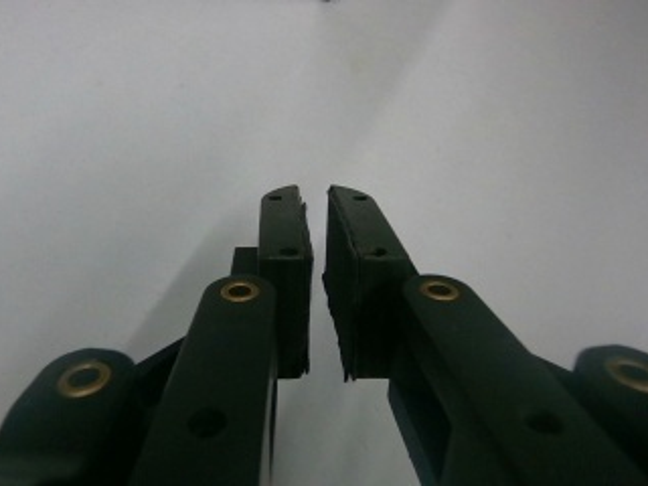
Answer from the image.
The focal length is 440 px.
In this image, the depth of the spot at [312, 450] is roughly 10.6 cm.
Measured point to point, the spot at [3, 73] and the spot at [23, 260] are 6.2 cm apart.
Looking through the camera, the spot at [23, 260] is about 10.4 cm away.
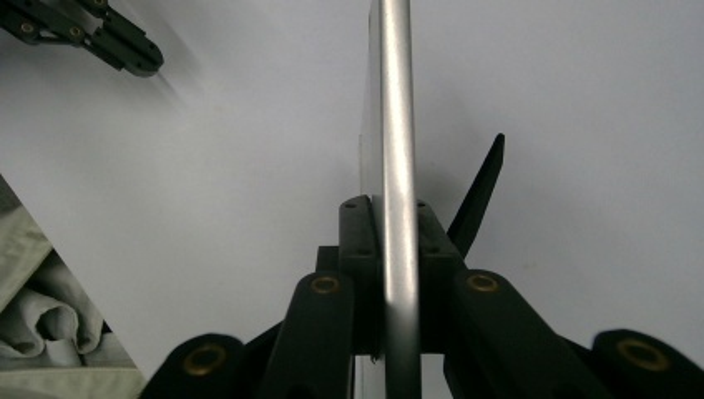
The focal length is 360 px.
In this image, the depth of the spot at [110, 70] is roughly 28.8 cm.
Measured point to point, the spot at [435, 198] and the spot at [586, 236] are 10.0 cm apart.
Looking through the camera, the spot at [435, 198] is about 24.8 cm away.
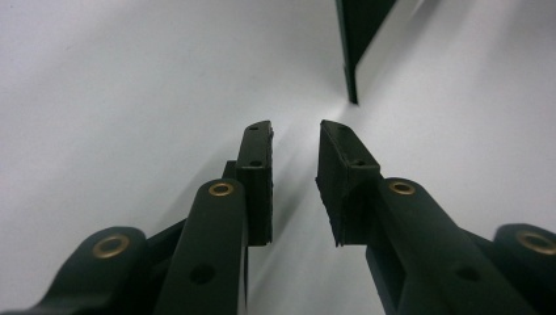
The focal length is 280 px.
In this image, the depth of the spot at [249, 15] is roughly 15.8 cm.
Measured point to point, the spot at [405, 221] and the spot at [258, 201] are 3.7 cm apart.
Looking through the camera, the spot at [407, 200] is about 6.9 cm away.
